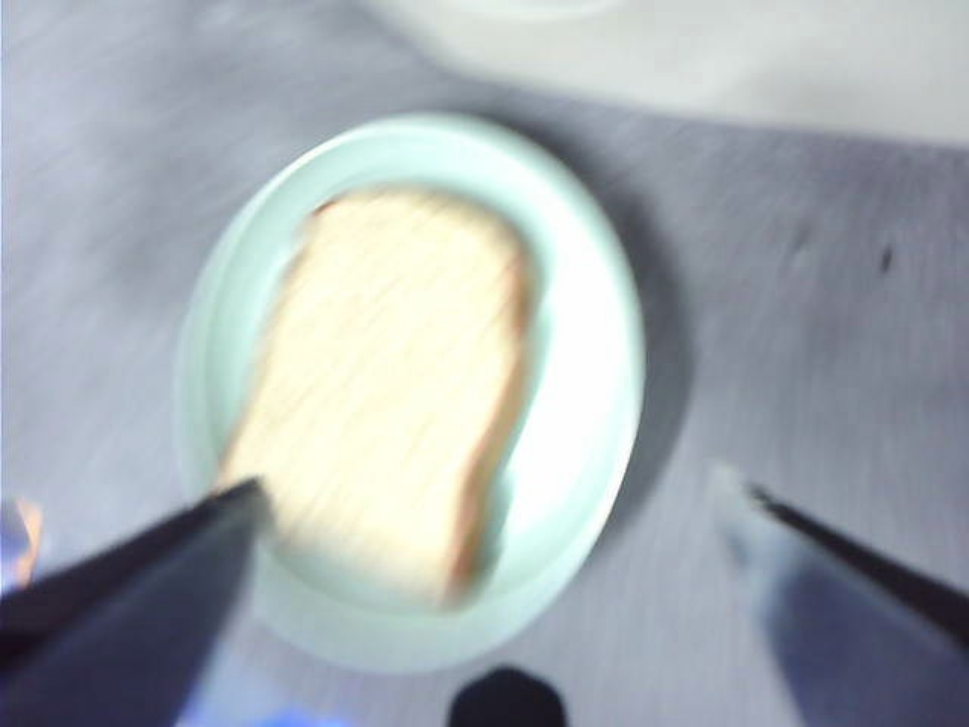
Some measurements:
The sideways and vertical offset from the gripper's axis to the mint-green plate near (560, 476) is 2.3 centimeters to the right and 5.5 centimeters down.
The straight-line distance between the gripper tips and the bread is 13.3 centimeters.
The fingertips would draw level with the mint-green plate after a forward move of 9.8 centimeters.
